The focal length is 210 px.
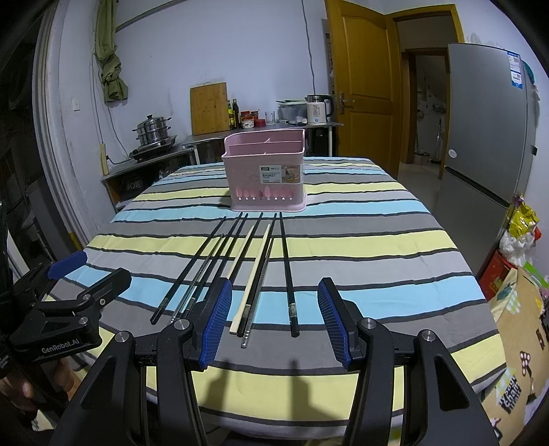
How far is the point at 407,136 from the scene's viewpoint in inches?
100.43

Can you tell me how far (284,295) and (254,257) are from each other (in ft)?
0.260

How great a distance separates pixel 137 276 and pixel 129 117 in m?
1.794

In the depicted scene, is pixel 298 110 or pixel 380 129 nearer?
pixel 298 110

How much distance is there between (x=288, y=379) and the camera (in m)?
0.151

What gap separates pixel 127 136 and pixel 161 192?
1.460 metres

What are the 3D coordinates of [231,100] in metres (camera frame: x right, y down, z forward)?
(-0.350, -1.100, 1.518)

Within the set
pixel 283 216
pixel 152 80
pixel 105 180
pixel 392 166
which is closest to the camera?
pixel 283 216

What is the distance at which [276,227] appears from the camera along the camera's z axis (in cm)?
34.6

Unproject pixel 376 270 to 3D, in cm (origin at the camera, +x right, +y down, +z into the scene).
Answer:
(13.1, 5.2, 24.2)

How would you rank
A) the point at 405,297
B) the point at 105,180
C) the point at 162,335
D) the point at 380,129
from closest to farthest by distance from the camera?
the point at 162,335
the point at 405,297
the point at 105,180
the point at 380,129

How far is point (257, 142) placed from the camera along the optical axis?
1.349 feet

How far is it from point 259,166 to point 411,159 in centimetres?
352.1

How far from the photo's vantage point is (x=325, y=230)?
12.77 inches

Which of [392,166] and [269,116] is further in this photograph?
[392,166]

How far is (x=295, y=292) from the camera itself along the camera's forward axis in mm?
234

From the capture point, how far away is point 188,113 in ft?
4.862

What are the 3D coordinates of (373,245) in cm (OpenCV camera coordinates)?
(14.5, 2.2, 28.2)

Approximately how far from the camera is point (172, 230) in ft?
1.212

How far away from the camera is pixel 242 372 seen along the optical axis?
0.524 ft

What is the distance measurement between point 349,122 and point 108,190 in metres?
1.972

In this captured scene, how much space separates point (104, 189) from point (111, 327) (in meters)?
1.444

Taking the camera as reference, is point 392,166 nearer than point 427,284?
No
